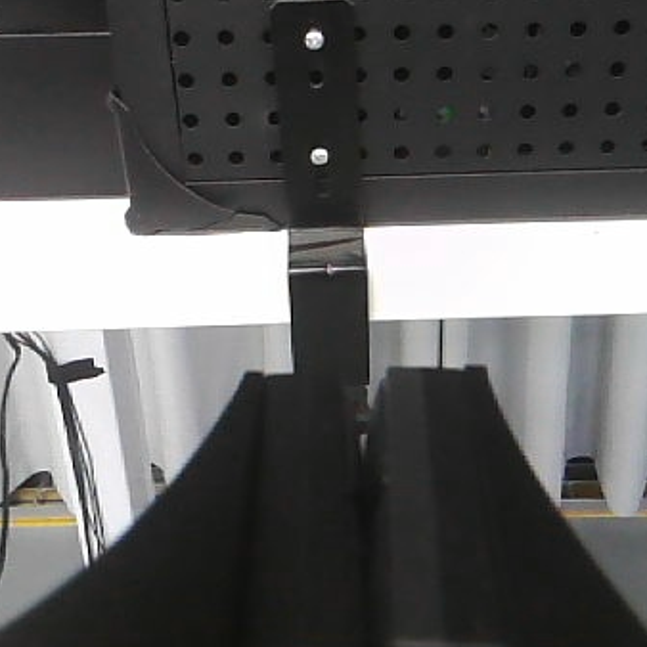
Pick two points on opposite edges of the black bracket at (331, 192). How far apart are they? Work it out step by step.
Actual size ≈ 2.8 cm
Endpoints: (288, 195), (361, 191)
Apparent size = √((361 − 288)² + (195 − 191)²) = 73 px
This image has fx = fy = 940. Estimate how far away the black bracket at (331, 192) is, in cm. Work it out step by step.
Depth = focal length × actual size ÷ apparent size = 940 × 2.8 ÷ 73 = 36.1 cm
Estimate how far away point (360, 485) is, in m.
0.091
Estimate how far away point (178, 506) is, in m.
0.085
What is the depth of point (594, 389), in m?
1.318
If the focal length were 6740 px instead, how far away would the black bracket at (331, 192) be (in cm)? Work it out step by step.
Depth = focal length × actual size ÷ apparent size = 6740 × 2.8 ÷ 73 = 258.5 cm
